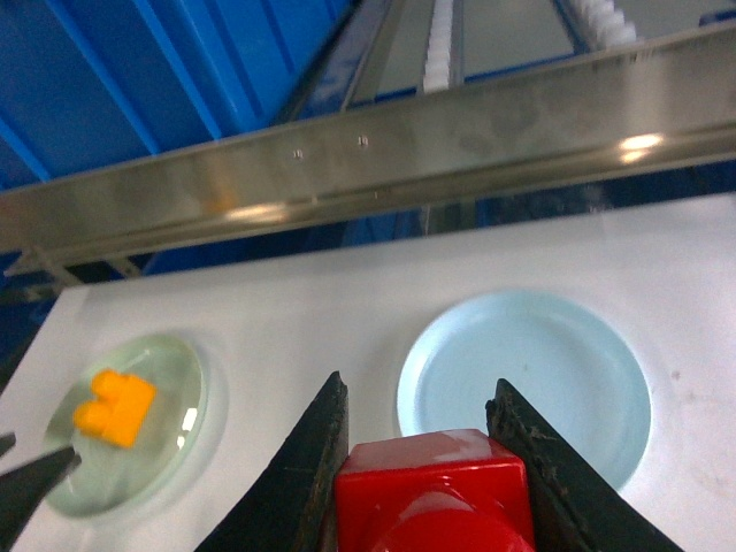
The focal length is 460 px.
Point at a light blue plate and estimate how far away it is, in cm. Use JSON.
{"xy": [552, 368], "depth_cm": 36.2}
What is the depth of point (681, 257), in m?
0.390
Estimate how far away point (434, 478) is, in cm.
7.5
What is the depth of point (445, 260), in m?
0.466
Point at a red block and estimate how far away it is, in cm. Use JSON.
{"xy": [436, 489], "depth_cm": 7.4}
